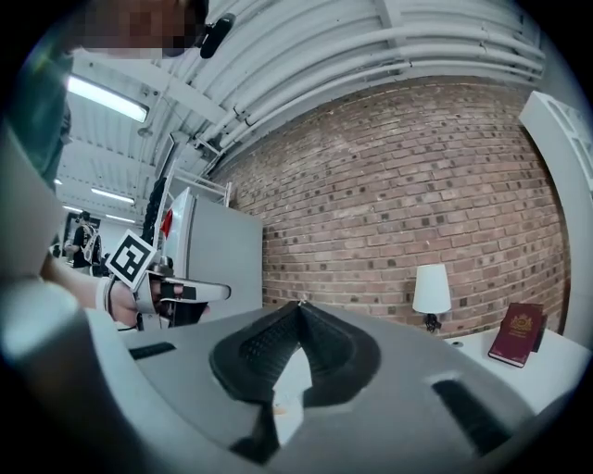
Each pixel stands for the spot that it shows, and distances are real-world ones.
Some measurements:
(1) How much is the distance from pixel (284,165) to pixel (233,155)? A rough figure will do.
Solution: Around 104 centimeters.
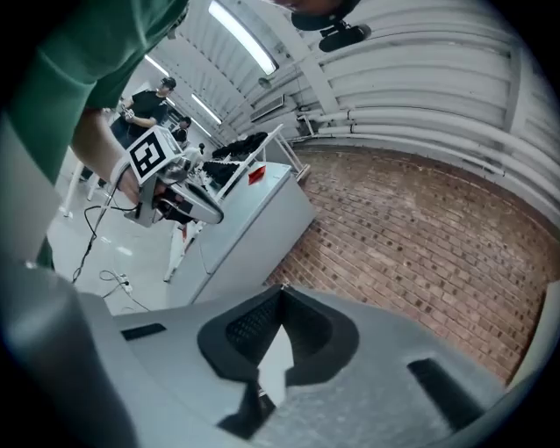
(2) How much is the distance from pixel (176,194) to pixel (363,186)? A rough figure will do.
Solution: Around 130 centimeters.
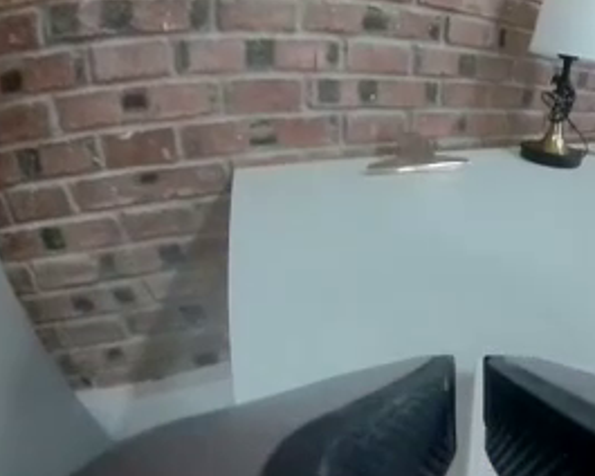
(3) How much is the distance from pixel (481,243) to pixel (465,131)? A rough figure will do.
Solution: Around 36 centimeters.
